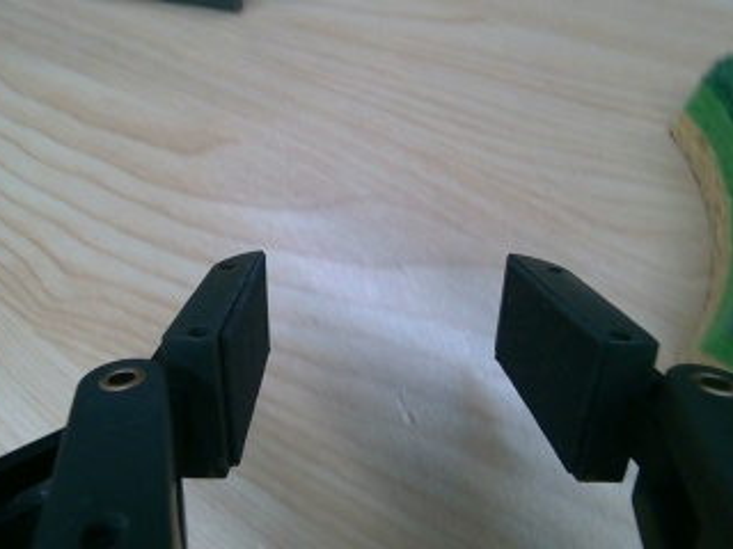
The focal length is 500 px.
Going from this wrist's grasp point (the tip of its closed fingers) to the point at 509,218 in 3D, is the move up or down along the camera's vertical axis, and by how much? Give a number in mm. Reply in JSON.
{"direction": "up", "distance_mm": 23}

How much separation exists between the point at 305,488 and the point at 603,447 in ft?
0.218

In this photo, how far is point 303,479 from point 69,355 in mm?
73

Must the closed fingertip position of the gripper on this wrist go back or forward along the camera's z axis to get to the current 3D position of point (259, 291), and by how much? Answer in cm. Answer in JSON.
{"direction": "back", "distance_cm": 1.8}

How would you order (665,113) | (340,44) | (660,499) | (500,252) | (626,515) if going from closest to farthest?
(660,499), (626,515), (500,252), (665,113), (340,44)

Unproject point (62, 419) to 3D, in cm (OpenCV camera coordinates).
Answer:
(-7.8, 3.7, 12.4)

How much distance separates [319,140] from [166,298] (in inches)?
2.81

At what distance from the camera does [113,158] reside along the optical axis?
0.167 metres

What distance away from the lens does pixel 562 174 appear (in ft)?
0.506

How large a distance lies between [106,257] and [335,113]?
3.48 inches

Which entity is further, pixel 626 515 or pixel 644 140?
pixel 644 140

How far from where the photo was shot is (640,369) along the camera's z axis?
7.2 cm

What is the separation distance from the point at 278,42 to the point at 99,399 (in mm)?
170

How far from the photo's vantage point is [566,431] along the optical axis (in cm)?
8.0

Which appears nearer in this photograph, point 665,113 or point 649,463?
point 649,463

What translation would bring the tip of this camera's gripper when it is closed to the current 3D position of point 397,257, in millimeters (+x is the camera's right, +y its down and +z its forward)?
(5, -11, 30)

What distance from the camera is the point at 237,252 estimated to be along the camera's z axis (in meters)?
0.146

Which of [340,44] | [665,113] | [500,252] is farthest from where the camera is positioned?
[340,44]

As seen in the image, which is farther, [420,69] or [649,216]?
[420,69]

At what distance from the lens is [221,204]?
0.507 ft

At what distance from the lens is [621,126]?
163mm

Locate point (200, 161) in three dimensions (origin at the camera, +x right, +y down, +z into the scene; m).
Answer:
(-0.056, -0.038, 0.164)

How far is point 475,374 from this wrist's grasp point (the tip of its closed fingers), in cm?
3.2

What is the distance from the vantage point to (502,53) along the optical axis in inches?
7.20

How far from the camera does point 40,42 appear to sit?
20.3 cm

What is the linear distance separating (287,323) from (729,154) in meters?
0.126

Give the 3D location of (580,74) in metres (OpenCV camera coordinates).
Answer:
(0.074, -0.070, 0.176)
